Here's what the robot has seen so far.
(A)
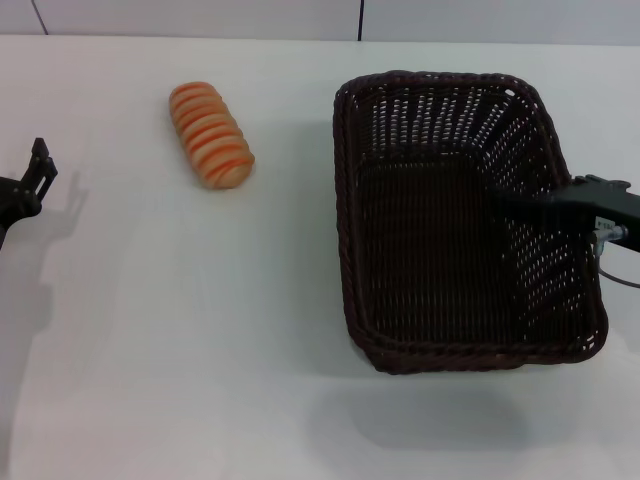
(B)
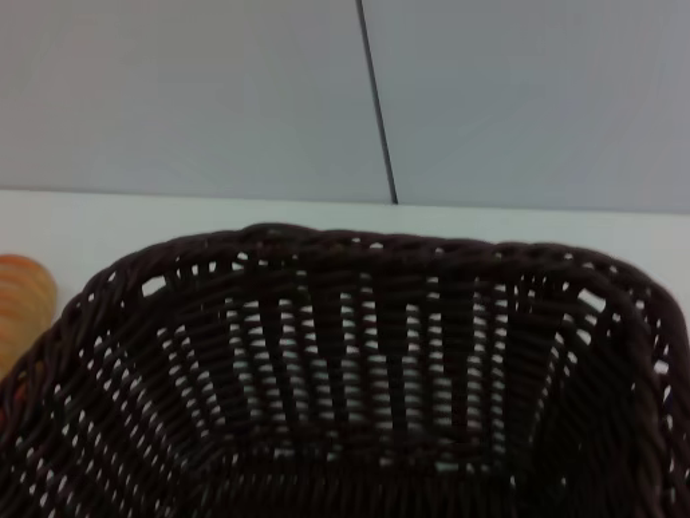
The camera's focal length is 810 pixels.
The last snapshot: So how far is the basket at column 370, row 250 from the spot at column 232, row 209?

Roughly 10.6 inches.

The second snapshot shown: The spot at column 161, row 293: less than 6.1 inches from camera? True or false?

False.

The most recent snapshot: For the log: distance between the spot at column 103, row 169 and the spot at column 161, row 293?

Roughly 11.5 inches.

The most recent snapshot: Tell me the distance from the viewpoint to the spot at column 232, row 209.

Roughly 21.8 inches.

